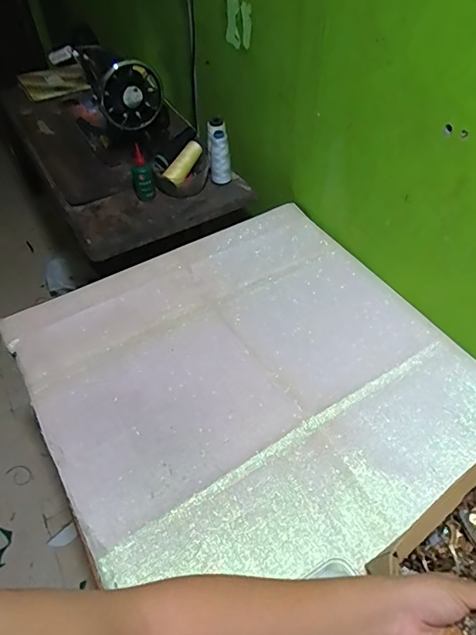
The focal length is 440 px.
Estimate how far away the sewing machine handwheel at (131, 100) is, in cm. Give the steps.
Endpoints: (130, 59), (130, 132)
Physical size ≈ 15.6 cm
Size in pixels = 132 - 59 = 73 px
Distance from the camera = focal length × physical size / size in pixels = 440 × 15.6 / 73 = 94.0 cm
